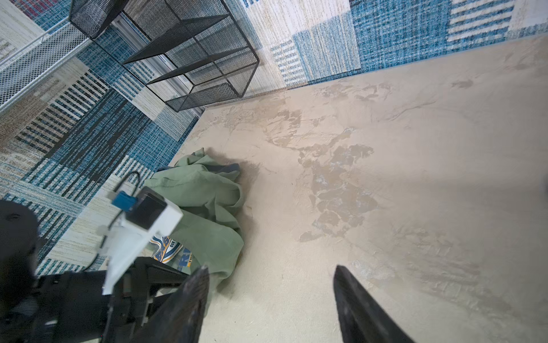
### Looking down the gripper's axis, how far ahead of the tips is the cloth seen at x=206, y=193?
Still 23.7cm.

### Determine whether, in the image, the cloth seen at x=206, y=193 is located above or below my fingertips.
In the image, the cloth seen at x=206, y=193 is above the fingertips.

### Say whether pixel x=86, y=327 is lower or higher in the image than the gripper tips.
In the image, pixel x=86, y=327 appears lower than the gripper tips.

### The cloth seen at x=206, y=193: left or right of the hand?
Left, judging by the image.

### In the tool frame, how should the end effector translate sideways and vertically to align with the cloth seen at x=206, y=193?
Go 11.5cm left and 10.9cm down.

